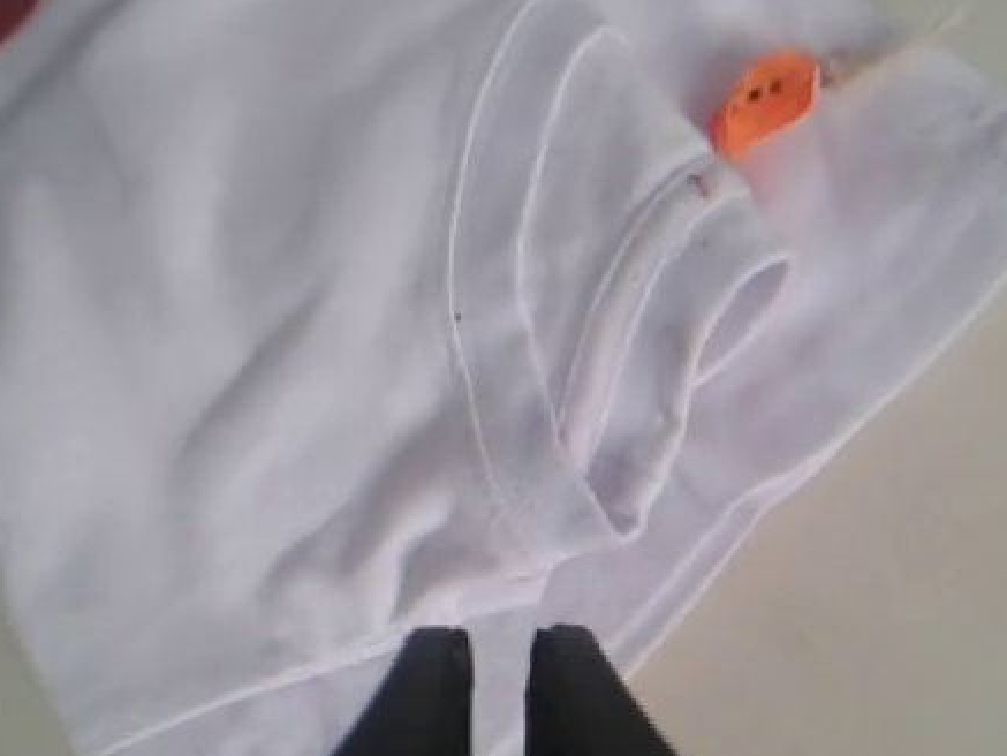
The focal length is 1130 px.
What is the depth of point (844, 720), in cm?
23.1
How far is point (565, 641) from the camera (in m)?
0.111
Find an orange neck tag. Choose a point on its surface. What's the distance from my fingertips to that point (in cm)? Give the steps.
Where the fingertips would meet: pixel (491, 697), depth ≈ 12.0 cm
Orange neck tag: pixel (780, 84), depth ≈ 24.4 cm
Ahead = object depth - fingertip depth = 24.4 - 12.0 = 12.4 cm
Right of the fingertips ≈ 6.1 cm
Down from the fingertips ≈ -9.8 cm
Distance = √(ahead² + right² + down²) = √(12.4² + 6.1² + (-9.8)²) = 16.9 cm
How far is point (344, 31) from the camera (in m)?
0.266
